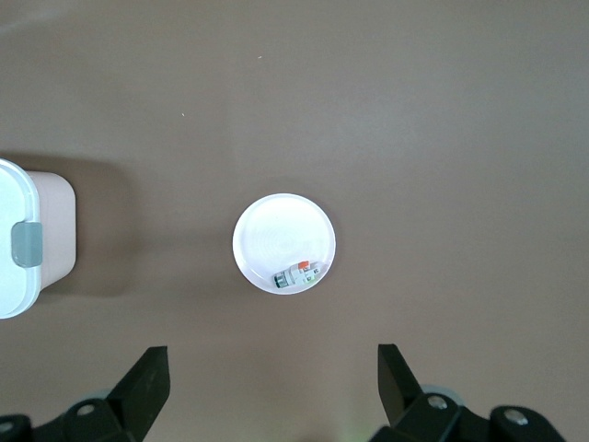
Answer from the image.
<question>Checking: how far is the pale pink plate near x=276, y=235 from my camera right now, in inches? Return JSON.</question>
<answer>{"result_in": 25.7}</answer>
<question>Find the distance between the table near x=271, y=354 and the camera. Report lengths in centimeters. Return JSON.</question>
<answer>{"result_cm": 68.9}</answer>
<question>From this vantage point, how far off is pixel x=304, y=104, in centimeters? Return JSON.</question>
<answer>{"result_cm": 62.3}</answer>
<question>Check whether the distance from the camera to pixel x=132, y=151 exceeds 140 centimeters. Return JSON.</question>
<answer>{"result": false}</answer>
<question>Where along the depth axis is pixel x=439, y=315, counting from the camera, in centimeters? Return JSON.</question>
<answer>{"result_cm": 67.2}</answer>
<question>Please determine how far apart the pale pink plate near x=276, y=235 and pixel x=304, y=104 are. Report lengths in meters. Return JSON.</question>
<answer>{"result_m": 0.237}</answer>
